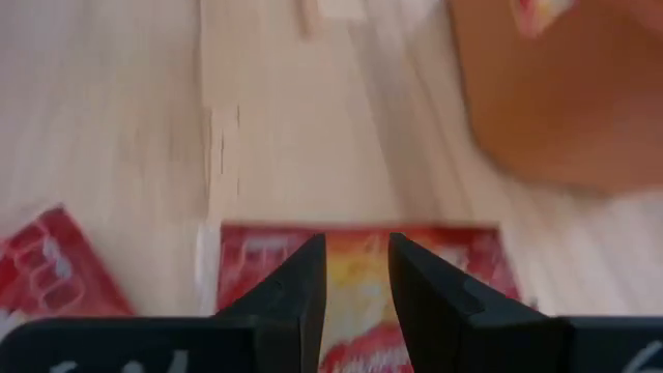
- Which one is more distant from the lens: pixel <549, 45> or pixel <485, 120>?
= pixel <485, 120>
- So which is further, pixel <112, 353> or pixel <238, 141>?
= pixel <238, 141>
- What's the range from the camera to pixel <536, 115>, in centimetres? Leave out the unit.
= 19.7
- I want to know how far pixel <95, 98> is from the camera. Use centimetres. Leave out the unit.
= 19.1
